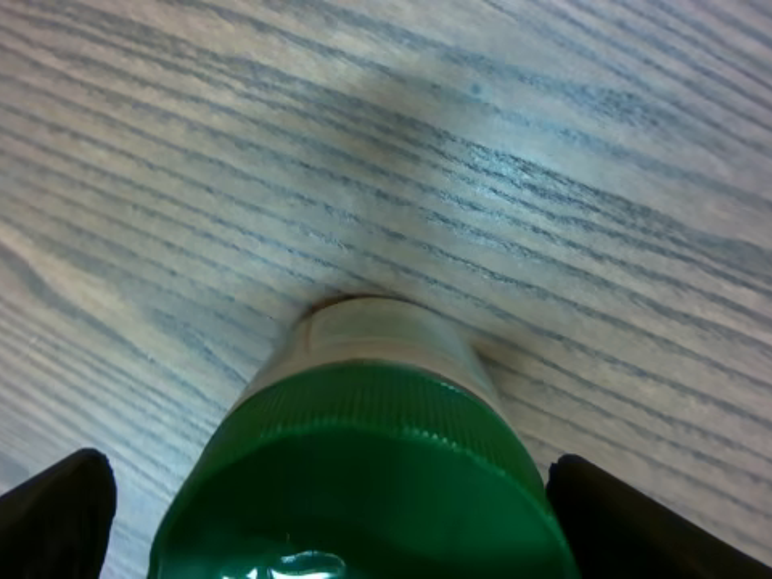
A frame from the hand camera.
Question: Report the green-lidded jar's offset above or below the gripper's aim line in the gripper's frame. Give it in inches. Return JSON. Use signs: + is down.
Answer: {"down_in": -0.7}

Question: Say the depth of the green-lidded jar. Give it in inches. Return JSON.
Answer: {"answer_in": 2.8}

